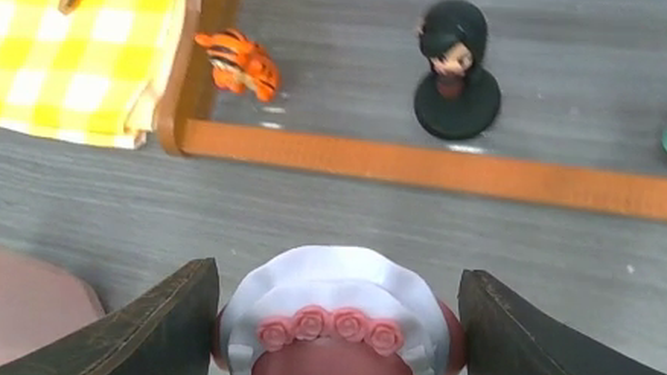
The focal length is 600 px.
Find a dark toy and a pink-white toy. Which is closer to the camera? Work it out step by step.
Dark toy: pixel (459, 98), depth: about 32.0 cm
Pink-white toy: pixel (334, 334), depth: about 12.4 cm
Depths: 12.4 < 32.0
Closer to the camera: pink-white toy
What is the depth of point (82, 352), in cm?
8.9
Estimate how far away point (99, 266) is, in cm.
37.0
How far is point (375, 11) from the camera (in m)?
0.364
